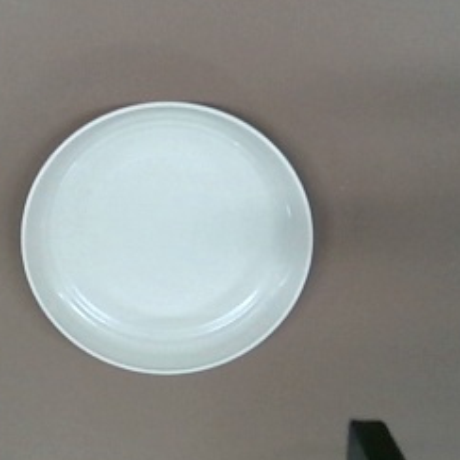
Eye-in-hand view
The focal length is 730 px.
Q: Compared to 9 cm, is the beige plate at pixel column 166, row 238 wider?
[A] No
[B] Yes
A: B
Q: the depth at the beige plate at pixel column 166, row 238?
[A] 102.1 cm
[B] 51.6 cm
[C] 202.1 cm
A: B
